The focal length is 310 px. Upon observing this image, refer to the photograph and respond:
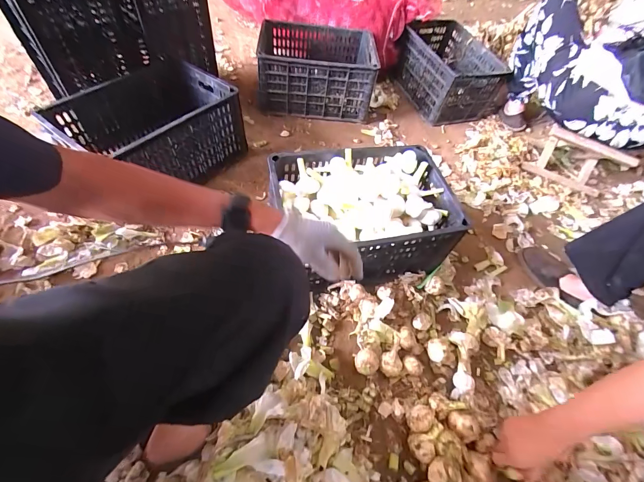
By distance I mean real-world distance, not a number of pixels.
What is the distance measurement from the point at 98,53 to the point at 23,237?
1.861 feet

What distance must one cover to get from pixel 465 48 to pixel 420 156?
0.913m

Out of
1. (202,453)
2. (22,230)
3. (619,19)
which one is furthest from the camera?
(619,19)

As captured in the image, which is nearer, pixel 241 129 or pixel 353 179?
pixel 353 179

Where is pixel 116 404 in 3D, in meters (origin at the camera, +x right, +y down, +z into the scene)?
(-0.208, 0.166, 0.312)

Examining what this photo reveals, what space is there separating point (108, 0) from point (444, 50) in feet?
4.554

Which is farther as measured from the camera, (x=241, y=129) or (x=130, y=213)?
(x=241, y=129)

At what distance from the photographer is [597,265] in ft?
2.451

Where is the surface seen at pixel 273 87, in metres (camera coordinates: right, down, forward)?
(-0.183, -0.584, 1.169)

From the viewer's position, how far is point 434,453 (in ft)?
1.990

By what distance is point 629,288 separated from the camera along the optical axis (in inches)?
28.54

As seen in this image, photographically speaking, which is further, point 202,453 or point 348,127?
point 348,127

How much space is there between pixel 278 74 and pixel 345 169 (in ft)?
1.809

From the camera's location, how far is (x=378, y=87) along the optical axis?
1357 millimetres

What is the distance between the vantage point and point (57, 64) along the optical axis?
0.807 metres

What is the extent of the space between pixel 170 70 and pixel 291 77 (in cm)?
40.8

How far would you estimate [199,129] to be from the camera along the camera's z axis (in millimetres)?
884

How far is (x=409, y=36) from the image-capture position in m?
1.291

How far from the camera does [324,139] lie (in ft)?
3.986

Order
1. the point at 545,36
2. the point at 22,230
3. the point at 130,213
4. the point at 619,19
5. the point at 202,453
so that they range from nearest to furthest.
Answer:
1. the point at 130,213
2. the point at 202,453
3. the point at 22,230
4. the point at 619,19
5. the point at 545,36

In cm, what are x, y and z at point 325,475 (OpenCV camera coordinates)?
(0.7, 42.5, 55.8)

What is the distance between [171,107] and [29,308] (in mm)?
960

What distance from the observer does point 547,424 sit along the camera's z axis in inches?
21.21
